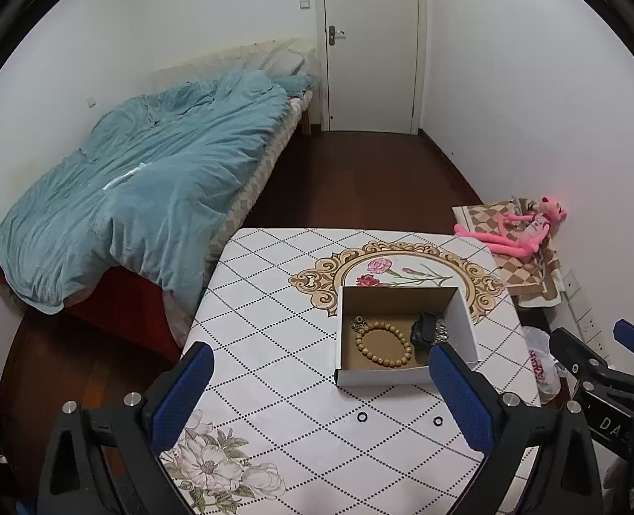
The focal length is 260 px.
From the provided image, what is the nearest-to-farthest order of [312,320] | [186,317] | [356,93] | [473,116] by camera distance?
[312,320]
[186,317]
[473,116]
[356,93]

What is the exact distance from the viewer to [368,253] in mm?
497

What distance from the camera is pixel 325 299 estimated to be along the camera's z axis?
425 mm

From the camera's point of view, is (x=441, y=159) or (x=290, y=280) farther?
(x=441, y=159)

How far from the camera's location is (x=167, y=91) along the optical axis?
1450 millimetres

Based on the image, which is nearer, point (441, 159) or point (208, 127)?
point (208, 127)

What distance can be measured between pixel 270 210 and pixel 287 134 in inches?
16.99

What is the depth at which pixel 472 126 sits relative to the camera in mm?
1258

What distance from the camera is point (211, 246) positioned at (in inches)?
21.15

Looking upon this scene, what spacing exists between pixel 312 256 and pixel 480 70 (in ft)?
4.972

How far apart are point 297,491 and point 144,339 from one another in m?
0.545

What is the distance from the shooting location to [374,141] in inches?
82.58

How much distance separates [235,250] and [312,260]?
0.160 metres

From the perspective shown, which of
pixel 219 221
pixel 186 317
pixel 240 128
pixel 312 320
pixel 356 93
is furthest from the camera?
pixel 356 93

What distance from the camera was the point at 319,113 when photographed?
2184mm

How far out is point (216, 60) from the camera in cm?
166.5

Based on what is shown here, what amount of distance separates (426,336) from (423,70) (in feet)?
8.086

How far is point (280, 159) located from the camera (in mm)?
1868

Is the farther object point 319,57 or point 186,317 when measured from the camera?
point 319,57

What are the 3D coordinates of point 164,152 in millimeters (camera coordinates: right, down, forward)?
(-505, -353, 712)

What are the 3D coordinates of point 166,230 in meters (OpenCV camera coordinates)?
(-0.261, -0.050, 0.400)

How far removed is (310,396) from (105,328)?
0.735m

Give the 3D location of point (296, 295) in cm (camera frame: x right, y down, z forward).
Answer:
(-3.4, 6.3, 43.4)
